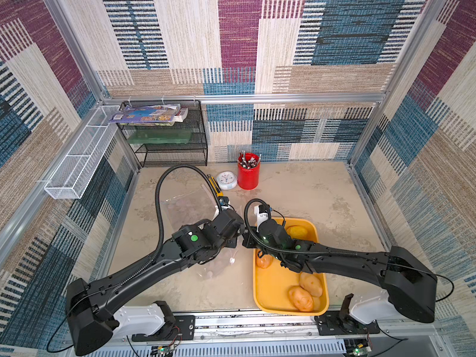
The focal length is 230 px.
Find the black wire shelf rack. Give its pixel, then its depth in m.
(181, 142), 0.956 m
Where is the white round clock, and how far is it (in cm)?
(225, 180), 111.6 cm
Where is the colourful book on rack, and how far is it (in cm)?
(157, 114), 83.3 cm
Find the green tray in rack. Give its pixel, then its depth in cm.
(148, 135), 100.1 cm
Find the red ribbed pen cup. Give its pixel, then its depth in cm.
(248, 169), 101.1 cm
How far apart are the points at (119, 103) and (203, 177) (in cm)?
59.0
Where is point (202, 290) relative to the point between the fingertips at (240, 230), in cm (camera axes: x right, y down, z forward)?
-14.1, 22.3, 0.7
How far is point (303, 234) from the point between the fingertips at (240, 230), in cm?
27.5
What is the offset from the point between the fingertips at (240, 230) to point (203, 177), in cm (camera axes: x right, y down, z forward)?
-10.4, -18.5, -19.9
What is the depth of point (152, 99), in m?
0.94
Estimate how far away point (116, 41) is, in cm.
78.7
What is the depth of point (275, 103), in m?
1.01
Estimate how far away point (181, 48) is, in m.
0.81
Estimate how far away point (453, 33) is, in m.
0.68
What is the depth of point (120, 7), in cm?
71.3
